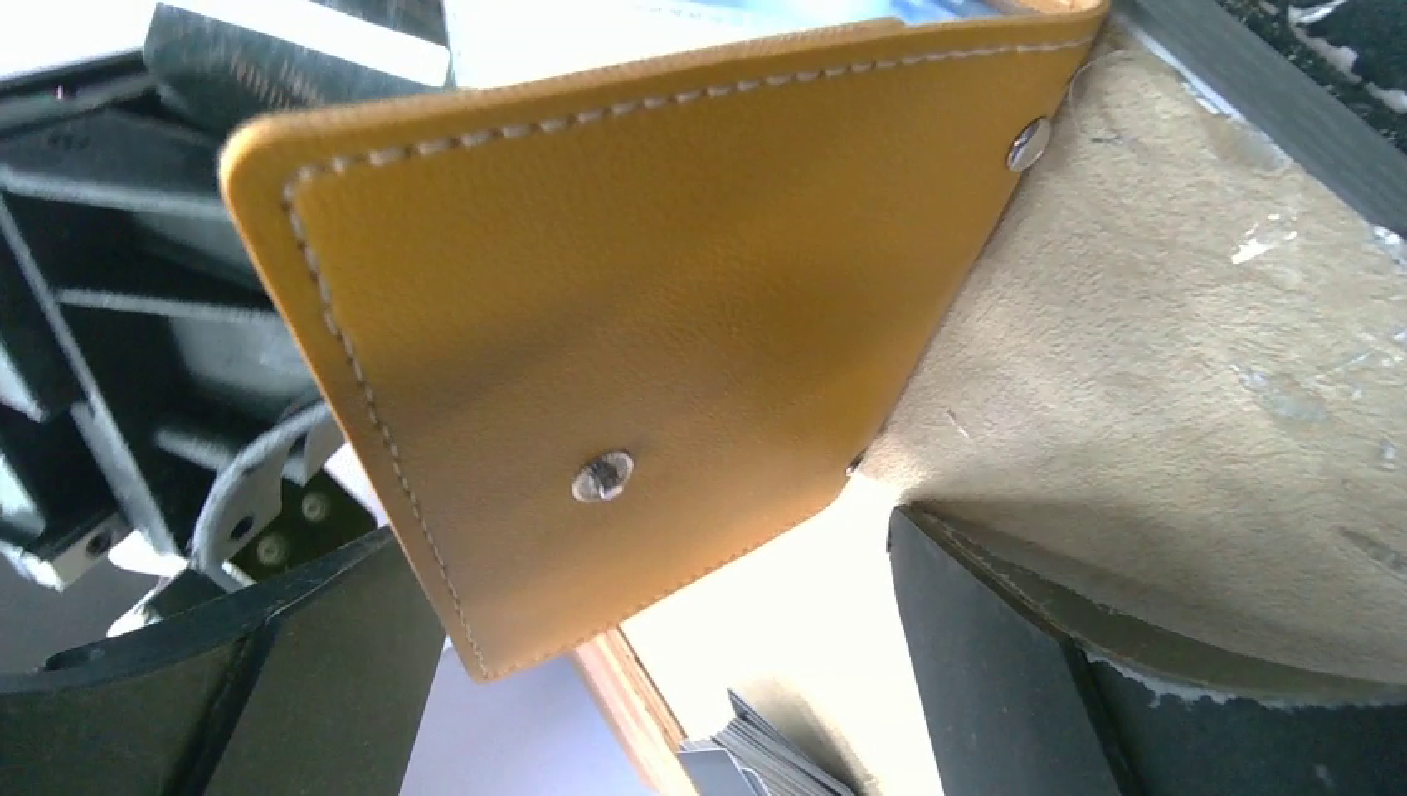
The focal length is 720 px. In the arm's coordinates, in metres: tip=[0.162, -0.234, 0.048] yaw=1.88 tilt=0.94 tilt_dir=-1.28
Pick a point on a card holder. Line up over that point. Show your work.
Card holder: pixel (613, 269)
Spot straight below the gripper: (676, 521)
Gap right in the image ≈ 0.019 m (as if seen from straight overhead; perspective puts the point's pixel left of the landing spot)
Gap up in the image ≈ 0.083 m
Image right, in the arm's axes = (cos(yaw), sin(yaw)) = (cos(1.88), sin(1.88)) = (-0.304, 0.953)
Image up, in the arm's axes = (-sin(yaw), cos(yaw)) = (-0.953, -0.304)
Move = gap right × image right + gap up × image up = 0.019 × (-0.304, 0.953) + 0.083 × (-0.953, -0.304) = (-0.085, -0.007) m
Target = tip + move = (0.162, -0.234) + (-0.085, -0.007) = (0.077, -0.241) m
Length of the move = √((-0.085)² + (-0.007)²) = 0.085 m
Lined up already (within 0.02 m)? 0.085 ≥ 0.02, so no
